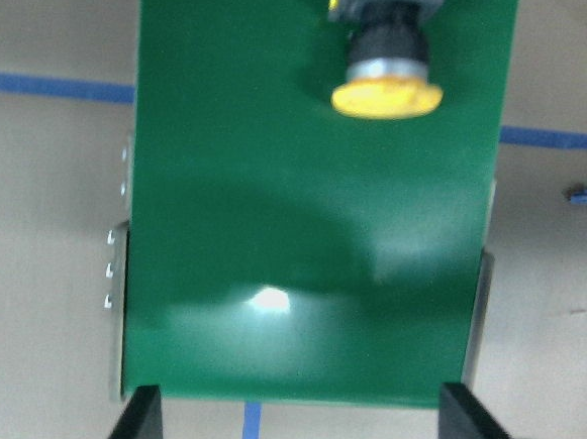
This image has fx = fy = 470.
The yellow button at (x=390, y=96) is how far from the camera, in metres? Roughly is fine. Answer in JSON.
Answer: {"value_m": 0.18}
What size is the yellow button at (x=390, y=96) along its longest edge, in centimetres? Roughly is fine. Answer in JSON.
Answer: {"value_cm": 4}
